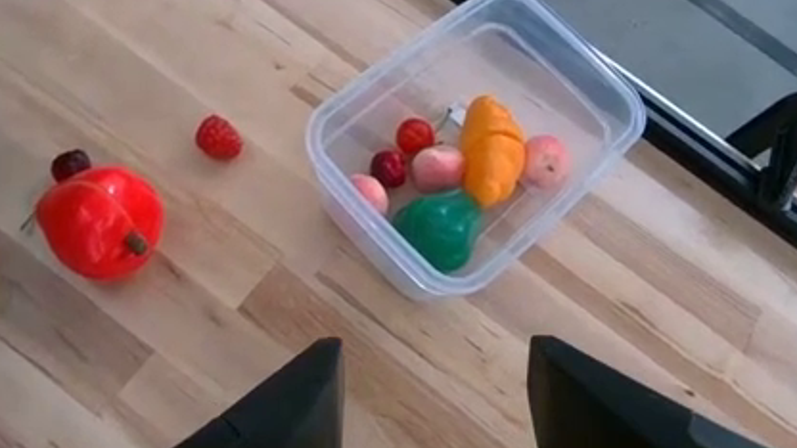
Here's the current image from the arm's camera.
Say the red tomato @ (98, 209) is blown rightward. Does it drift toward the middle or the edge of the image?
[1] the middle [2] the edge
1
Looking at this photo's reflection in a mirror, which side of the picture is the red tomato @ (98, 209) on, left or right?
[1] left [2] right
2
